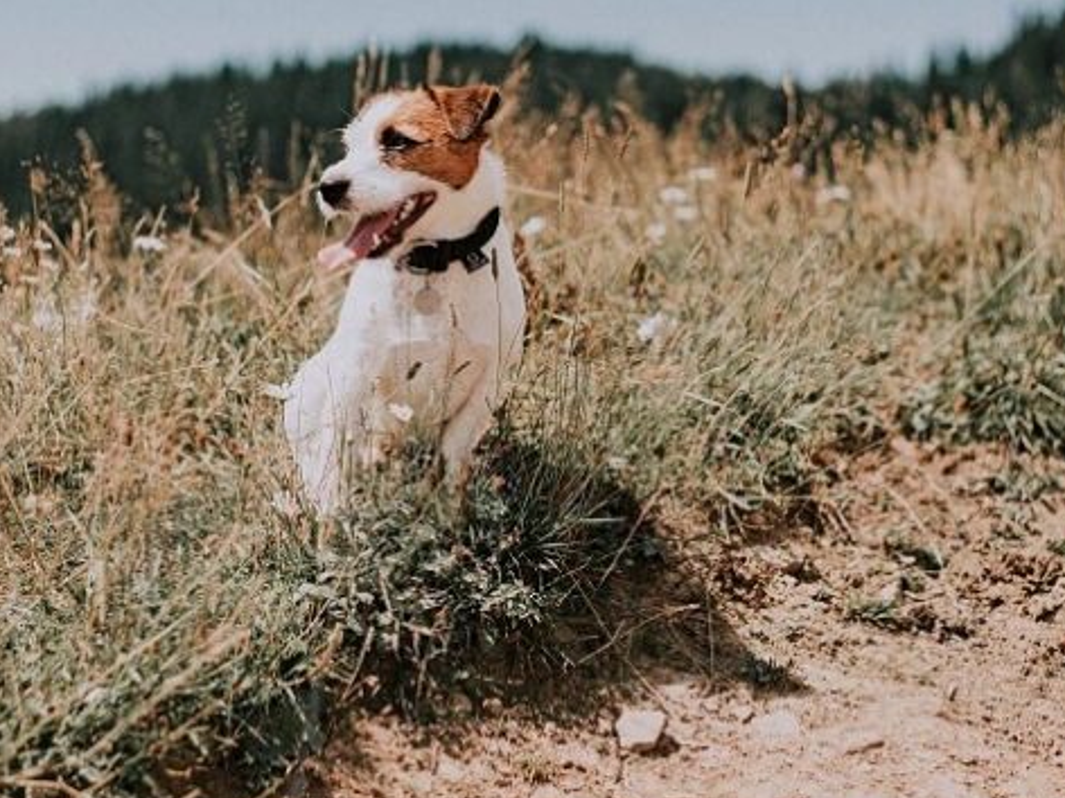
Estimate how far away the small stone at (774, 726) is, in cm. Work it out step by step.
Opposite edges: (747, 727), (801, 727)
Physical span ≈ 14.0 cm
Span in the image = 801 - 747 = 54 px
Focal length ≈ 1130 px
Depth = focal length * physical span / span in the image = 1130 * 14.0 / 54 = 293.0 cm
